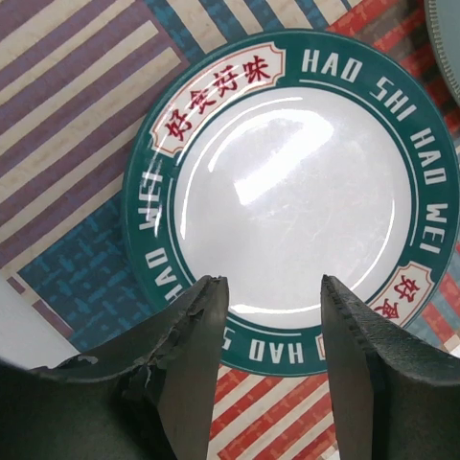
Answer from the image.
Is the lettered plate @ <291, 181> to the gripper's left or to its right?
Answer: Right
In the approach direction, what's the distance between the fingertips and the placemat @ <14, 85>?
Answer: 12.1 centimetres
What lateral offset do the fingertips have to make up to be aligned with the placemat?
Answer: Left by 13.9 centimetres
